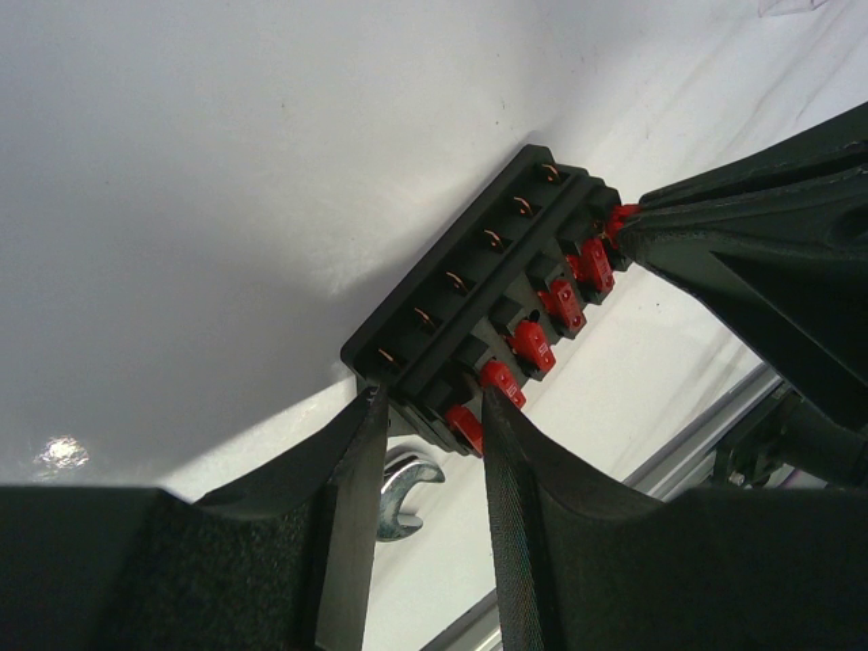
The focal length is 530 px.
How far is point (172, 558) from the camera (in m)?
0.036
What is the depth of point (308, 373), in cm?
14.9
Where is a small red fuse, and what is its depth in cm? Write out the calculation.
Location: (592, 270)
Edges: (573, 275), (607, 261)
Size in the image = sqrt((607 - 573)^2 + (275 - 261)^2) = 37 px
Real size: about 1.1 cm
Depth = focal length * real size / size in the image = 530 * 1.1 / 37 = 15.8 cm
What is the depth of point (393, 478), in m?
0.177
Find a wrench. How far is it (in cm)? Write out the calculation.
Location: (411, 468)
Edges: (382, 540), (424, 455)
Size in the image = sqrt((424 - 382)^2 + (540 - 455)^2) = 95 px
Real size: about 3.3 cm
Depth = focal length * real size / size in the image = 530 * 3.3 / 95 = 18.4 cm
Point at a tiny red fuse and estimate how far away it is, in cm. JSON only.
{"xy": [562, 301], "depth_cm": 15.0}
